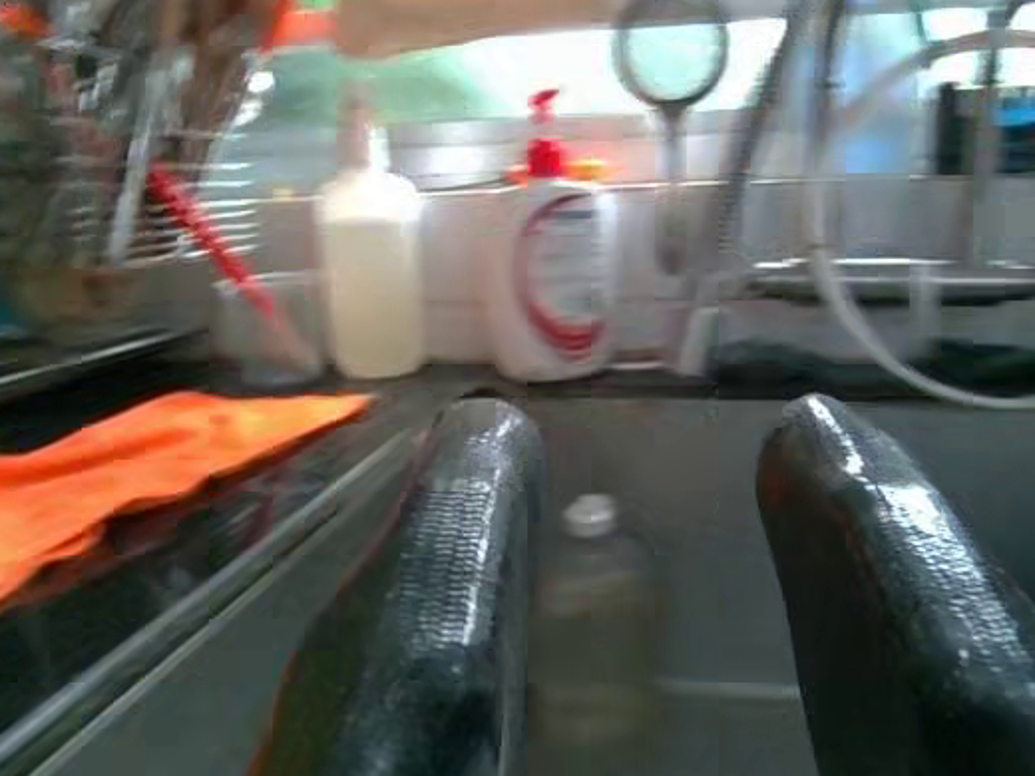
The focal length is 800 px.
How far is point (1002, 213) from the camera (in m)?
0.50
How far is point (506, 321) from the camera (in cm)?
53.4
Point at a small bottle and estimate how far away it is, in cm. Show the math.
Location: (367, 207)
Opposite edges: (363, 102), (373, 376)
Apparent span = √((373 − 363)² + (376 − 102)²) = 274 px
Real span ≈ 18.8 cm
Distance from the camera = focal length × real span ÷ apparent span = 800 × 18.8 ÷ 274 = 54.9 cm
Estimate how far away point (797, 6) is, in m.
0.39
